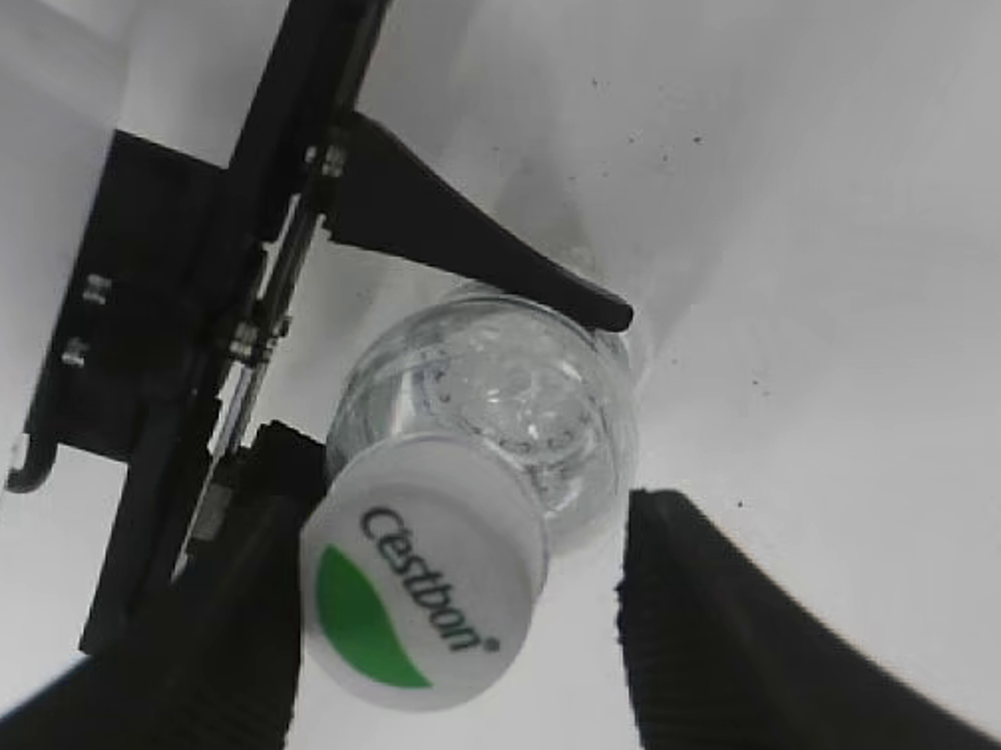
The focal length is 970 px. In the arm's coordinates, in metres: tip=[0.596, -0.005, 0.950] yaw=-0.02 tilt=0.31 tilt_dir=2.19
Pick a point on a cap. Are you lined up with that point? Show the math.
Cap: at (422, 599)
Going straight down, the gripper lands at: (463, 568)
Offset right in the picture: about -0.003 m
Offset up in the picture: about -0.001 m
Picture right, in the arm's axes = (cos(yaw), sin(yaw)) = (cos(-0.02), sin(-0.02)) = (1.000, -0.020)
Picture up, in the arm's axes = (-sin(yaw), cos(yaw)) = (0.020, 1.000)
Move = offset right * picture right + offset up * picture up = -0.003 * (1.000, -0.020) + (-0.001) * (0.020, 1.000) = (-0.003, -0.001) m
New position = tip + move = (0.596, -0.005) + (-0.003, -0.001) = (0.593, -0.006) m
Length of the move = sqrt((-0.003)^2 + (-0.001)^2) = 0.003 m
Lined up (within 0.02 m)? 0.003 < 0.02, so yes
